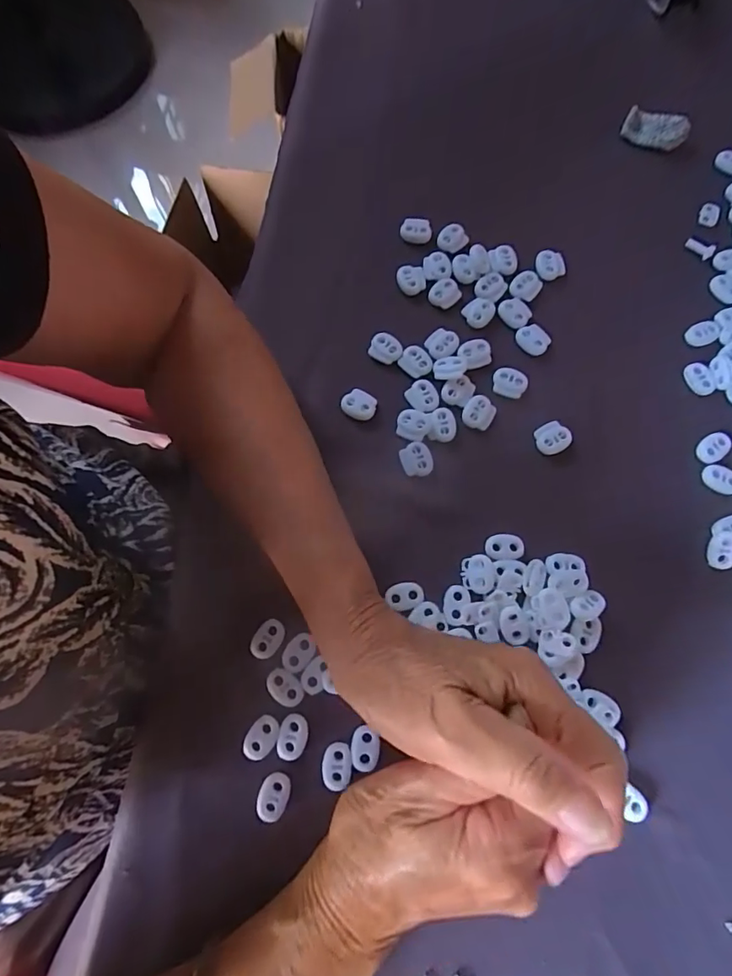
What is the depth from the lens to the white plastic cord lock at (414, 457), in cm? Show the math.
Edge pixels: (416, 441), (416, 477)
Real size across the line of sight ≈ 2.2 cm
Size in the image = 477 − 441 = 36 px
Focal length ≈ 500 px
Depth = focal length × real size ÷ size in the image = 500 × 2.2 ÷ 36 = 30.6 cm
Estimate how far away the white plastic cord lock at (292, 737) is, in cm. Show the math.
Edge pixels: (298, 713), (287, 761)
Real size across the line of sight ≈ 2.6 cm
Size in the image = √((298 − 287)² + (761 − 713)²) = 49 px
Depth = focal length × real size ÷ size in the image = 500 × 2.6 ÷ 49 = 26.5 cm
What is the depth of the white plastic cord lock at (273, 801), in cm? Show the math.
Edge pixels: (282, 772), (265, 823)
Real size across the line of sight ≈ 2.8 cm
Size in the image = √((282 − 265)² + (823 − 772)²) = 54 px
Depth = focal length × real size ÷ size in the image = 500 × 2.8 ÷ 54 = 25.9 cm
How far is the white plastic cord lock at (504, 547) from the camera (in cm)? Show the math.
Edge pixels: (484, 547), (524, 546)
Real size across the line of sight ≈ 2.4 cm
Size in the image = √((524 − 484)² + (547 − 546)²) = 40 px
Depth = focal length × real size ÷ size in the image = 500 × 2.4 ÷ 40 = 30.0 cm
